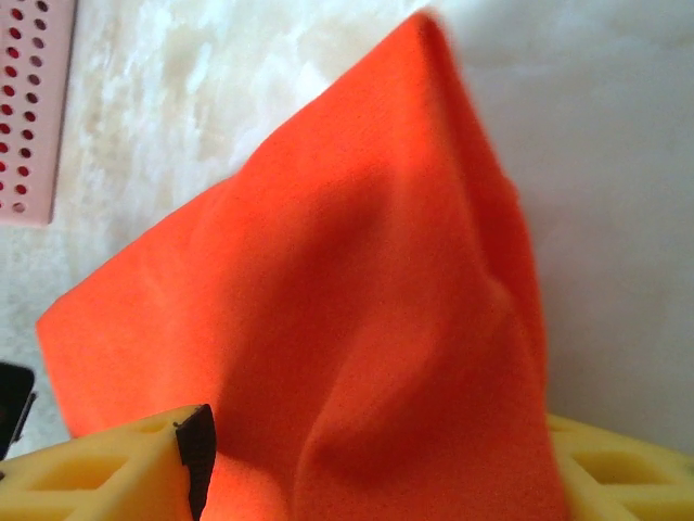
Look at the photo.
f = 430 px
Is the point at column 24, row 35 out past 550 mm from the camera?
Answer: nope
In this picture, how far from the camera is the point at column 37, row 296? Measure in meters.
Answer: 0.375 m
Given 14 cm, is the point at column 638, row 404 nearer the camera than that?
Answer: yep
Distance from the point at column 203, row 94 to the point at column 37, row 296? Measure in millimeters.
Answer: 290 mm
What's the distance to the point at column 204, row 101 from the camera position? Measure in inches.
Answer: 7.9 in
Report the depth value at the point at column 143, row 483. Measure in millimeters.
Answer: 64 mm
